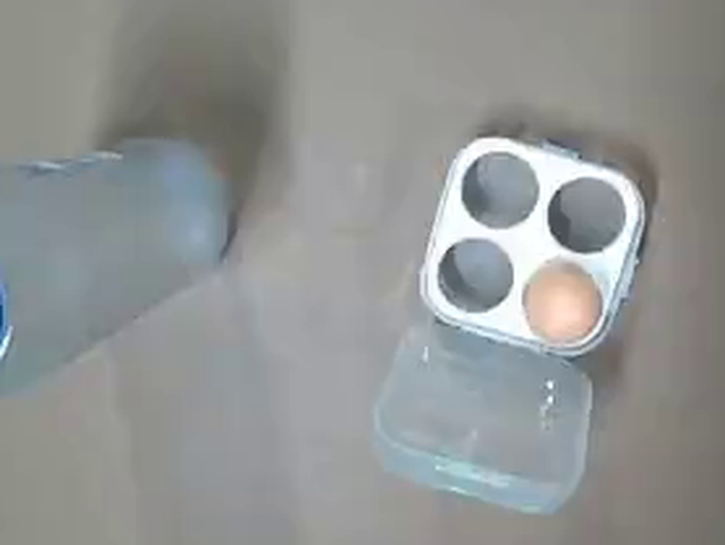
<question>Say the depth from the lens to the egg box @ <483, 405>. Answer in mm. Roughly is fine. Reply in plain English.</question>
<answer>The photo places the egg box @ <483, 405> at a depth of 517 mm.</answer>
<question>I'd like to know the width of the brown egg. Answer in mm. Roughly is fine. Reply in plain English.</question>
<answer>The brown egg has a width of 42 mm.</answer>
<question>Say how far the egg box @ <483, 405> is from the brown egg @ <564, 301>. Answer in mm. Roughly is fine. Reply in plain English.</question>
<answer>Going straight from the egg box @ <483, 405> to the brown egg @ <564, 301> covers 67 mm.</answer>
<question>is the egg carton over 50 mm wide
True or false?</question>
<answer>true</answer>
